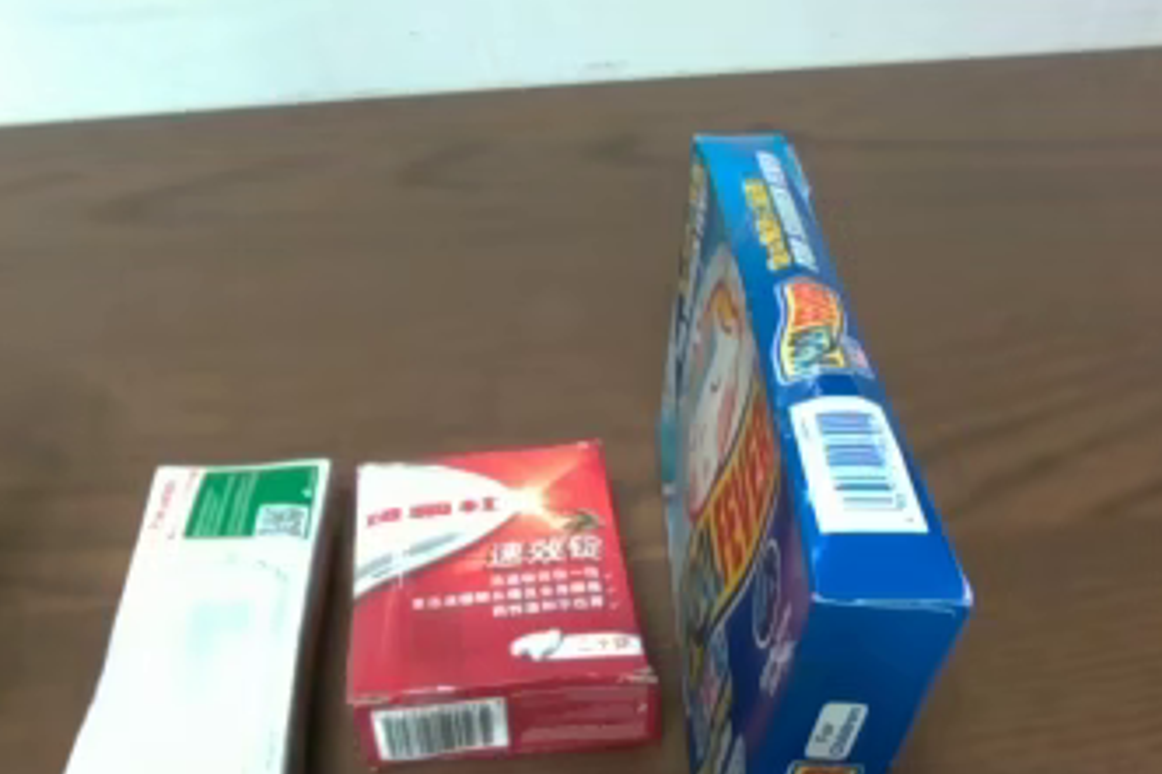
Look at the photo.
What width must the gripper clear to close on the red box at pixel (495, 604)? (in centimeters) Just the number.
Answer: 6.8
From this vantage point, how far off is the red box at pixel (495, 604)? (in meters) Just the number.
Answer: 0.273
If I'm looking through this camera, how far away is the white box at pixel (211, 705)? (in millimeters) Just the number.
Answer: 265
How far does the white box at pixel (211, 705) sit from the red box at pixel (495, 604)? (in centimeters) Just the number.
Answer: 7.0
